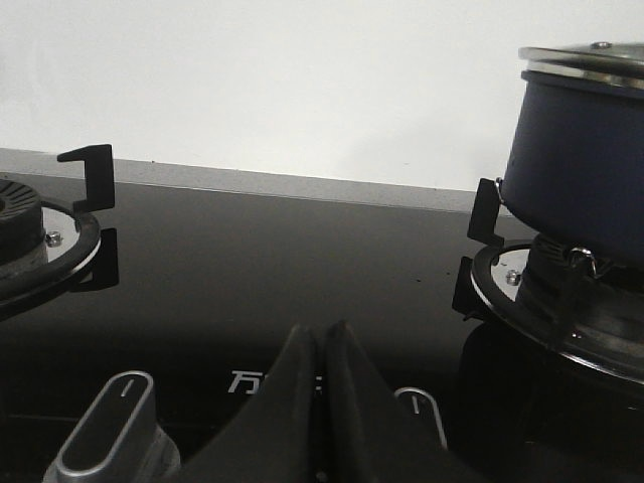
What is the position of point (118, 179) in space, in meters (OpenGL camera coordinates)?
(-0.201, 0.039, -0.487)

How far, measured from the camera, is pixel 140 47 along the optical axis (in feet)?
1.68

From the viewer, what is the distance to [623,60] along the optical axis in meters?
0.23

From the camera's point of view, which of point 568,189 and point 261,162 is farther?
point 261,162

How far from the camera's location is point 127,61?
0.52 m

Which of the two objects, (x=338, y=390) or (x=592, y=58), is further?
(x=592, y=58)

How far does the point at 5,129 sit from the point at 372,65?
40.4 cm

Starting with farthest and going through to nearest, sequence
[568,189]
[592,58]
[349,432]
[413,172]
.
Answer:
1. [413,172]
2. [568,189]
3. [592,58]
4. [349,432]

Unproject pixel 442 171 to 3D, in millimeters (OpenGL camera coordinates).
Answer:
(139, 56, -576)

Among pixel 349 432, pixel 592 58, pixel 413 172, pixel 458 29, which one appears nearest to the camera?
pixel 349 432

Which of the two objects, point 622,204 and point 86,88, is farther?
point 86,88

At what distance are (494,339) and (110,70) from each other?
1.501ft

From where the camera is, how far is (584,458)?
21.0 cm

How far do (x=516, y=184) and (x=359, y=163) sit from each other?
0.28 m

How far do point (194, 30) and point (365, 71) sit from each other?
182mm

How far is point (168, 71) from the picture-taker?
1.716 ft

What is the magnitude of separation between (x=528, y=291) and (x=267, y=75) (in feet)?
1.14

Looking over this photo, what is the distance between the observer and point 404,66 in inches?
20.89

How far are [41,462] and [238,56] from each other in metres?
0.43

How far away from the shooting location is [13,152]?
1.777 ft

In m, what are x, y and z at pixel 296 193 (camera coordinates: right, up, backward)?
(-0.027, 0.026, -0.503)

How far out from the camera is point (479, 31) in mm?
520

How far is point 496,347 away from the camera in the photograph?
0.28 m
